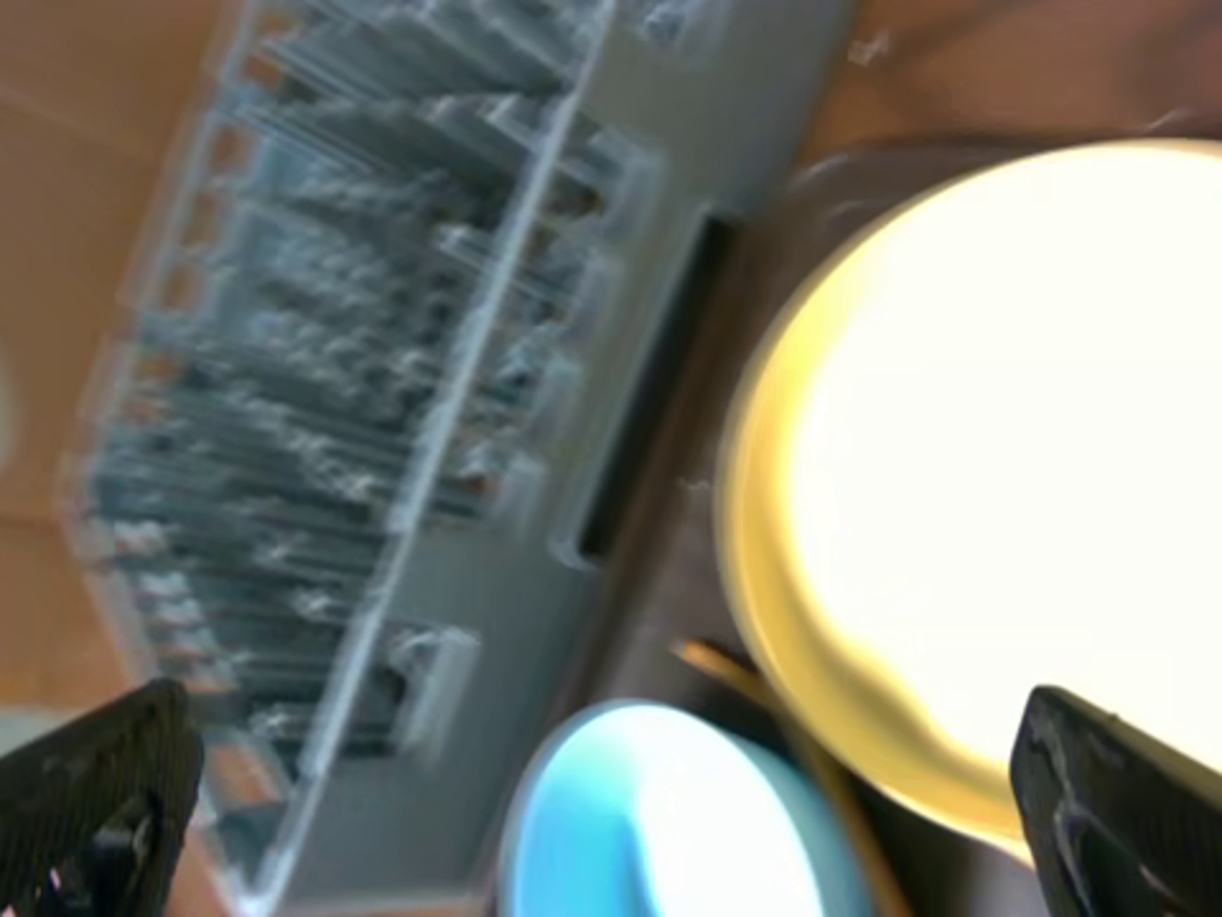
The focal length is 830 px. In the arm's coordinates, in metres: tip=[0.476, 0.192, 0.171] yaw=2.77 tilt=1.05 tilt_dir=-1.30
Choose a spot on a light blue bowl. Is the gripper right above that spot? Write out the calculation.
Light blue bowl: at (665, 816)
Going straight down, the gripper lands at: (1091, 753)
Error right in the image ≈ -0.144 m
Error up in the image ≈ -0.023 m
Image right, in the arm's axes = (cos(yaw), sin(yaw)) = (cos(2.77), sin(2.77)) = (-0.932, 0.363)
Image up, in the arm's axes = (-sin(yaw), cos(yaw)) = (-0.363, -0.932)
Move = error right × image right + error up × image up = -0.144 × (-0.932, 0.363) + (-0.023) × (-0.363, -0.932) = (0.143, -0.031) m
Target = tip + move = (0.476, 0.192) + (0.143, -0.031) = (0.619, 0.161) m
Length of the move = √(0.143² + (-0.031)²) = 0.146 m
Lined up (within 0.02 m)? 0.146 ≥ 0.02, so no
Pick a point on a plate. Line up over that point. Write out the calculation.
Plate: at (1088, 436)
Going straight down, the gripper lands at: (1091, 753)
Error right in the image ≈ 0.013 m
Error up in the image ≈ 0.082 m
Image right, in the arm's axes = (cos(yaw), sin(yaw)) = (cos(2.77), sin(2.77)) = (-0.932, 0.363)
Image up, in the arm's axes = (-sin(yaw), cos(yaw)) = (-0.363, -0.932)
Move = error right × image right + error up × image up = 0.013 × (-0.932, 0.363) + 0.082 × (-0.363, -0.932) = (-0.042, -0.072) m
Target = tip + move = (0.476, 0.192) + (-0.042, -0.072) = (0.434, 0.120) m
Length of the move = √((-0.042)² + (-0.072)²) = 0.083 m
Lined up already (within 0.02 m)? 0.083 ≥ 0.02, so no
